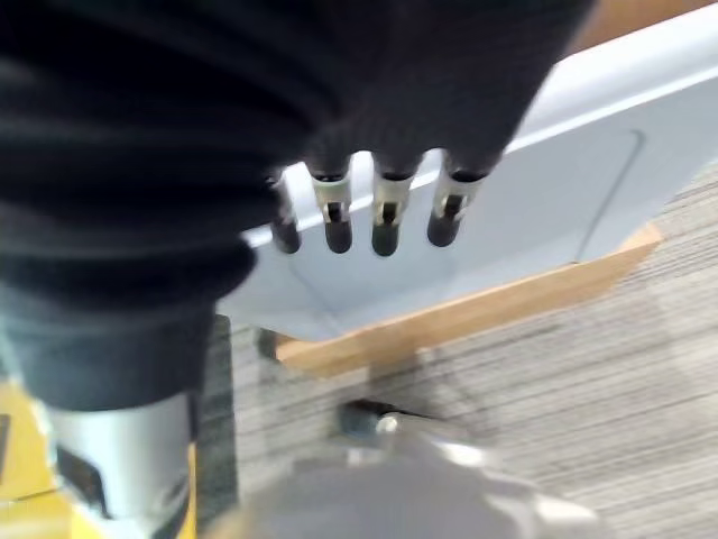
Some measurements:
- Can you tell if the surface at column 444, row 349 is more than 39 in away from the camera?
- nope
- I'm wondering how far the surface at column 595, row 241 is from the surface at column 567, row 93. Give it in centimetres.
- about 25.3 cm
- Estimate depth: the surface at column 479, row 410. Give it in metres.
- about 0.588 m
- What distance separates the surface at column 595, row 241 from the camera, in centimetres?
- about 40.4 cm
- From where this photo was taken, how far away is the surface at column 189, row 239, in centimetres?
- about 7.5 cm
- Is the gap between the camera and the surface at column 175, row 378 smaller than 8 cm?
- nope
